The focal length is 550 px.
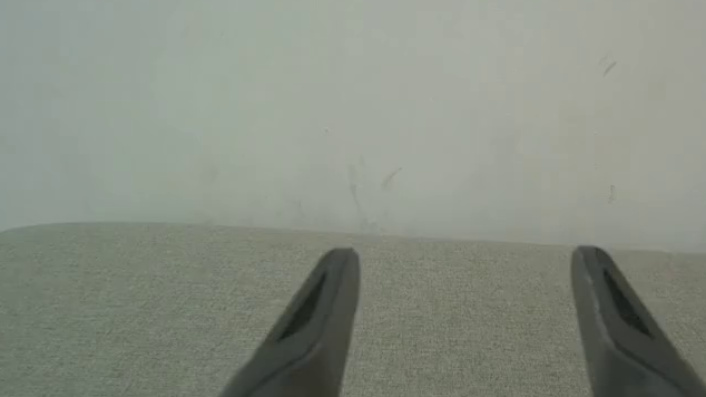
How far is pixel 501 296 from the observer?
0.34 metres

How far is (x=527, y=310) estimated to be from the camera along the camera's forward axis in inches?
12.73

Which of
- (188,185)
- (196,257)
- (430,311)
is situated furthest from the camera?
(188,185)

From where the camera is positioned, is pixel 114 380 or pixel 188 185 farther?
pixel 188 185

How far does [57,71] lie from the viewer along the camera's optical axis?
1.859 ft

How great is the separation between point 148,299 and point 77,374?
6.7 cm

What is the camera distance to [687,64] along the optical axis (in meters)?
0.44

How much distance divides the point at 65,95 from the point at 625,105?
0.53m

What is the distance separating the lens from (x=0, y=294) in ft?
1.28

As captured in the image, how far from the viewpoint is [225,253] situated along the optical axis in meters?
0.42

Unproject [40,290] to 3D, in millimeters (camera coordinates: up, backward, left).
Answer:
(-57, -392, 192)

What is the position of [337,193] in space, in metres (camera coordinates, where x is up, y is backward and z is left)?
(0.005, -0.575, 0.015)

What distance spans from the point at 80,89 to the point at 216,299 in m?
0.31

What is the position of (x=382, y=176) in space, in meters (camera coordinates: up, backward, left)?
(0.021, -0.557, -0.029)

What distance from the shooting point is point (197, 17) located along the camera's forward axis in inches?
20.29

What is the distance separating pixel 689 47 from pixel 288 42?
0.36 meters

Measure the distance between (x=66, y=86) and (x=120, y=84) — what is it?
5.2 cm

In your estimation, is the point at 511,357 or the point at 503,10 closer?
the point at 511,357

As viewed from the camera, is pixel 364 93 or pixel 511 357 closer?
pixel 511 357

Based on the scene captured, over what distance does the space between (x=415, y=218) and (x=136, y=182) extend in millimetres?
281

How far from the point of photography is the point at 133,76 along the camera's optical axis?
1.818ft

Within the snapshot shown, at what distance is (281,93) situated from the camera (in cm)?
53.4

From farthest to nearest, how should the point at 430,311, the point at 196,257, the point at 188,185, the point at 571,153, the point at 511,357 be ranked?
the point at 188,185 → the point at 571,153 → the point at 196,257 → the point at 430,311 → the point at 511,357
